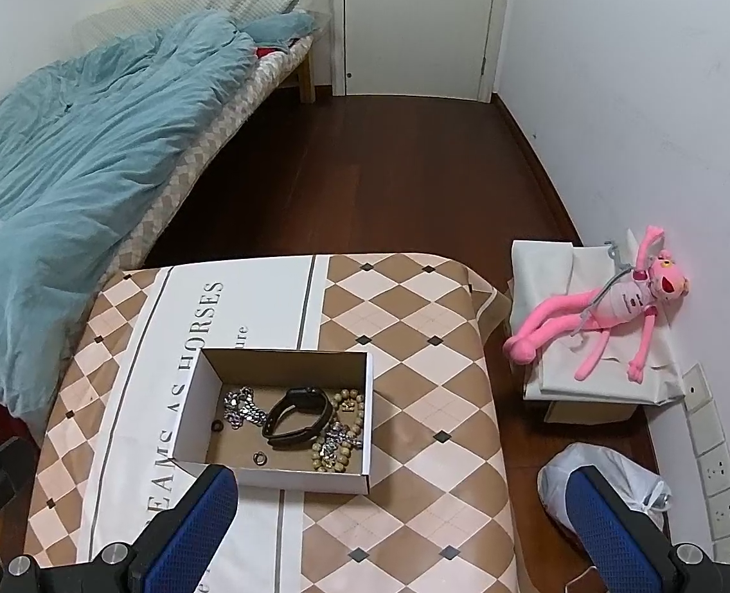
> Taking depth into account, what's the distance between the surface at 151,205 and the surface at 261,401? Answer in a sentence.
From the surface at 151,205 to the surface at 261,401 it is 51.4 centimetres.
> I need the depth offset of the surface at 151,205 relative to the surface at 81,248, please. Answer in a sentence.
Relative to the surface at 81,248, the surface at 151,205 is further back by 19.9 centimetres.
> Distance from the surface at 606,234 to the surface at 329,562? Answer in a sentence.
Measured in 3D, the distance from the surface at 329,562 to the surface at 606,234 is 106.0 centimetres.
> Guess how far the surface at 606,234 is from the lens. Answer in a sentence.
The distance from the camera to the surface at 606,234 comes out to 95.9 centimetres.
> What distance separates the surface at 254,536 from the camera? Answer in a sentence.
Looking through the camera, the surface at 254,536 is about 31.1 centimetres away.
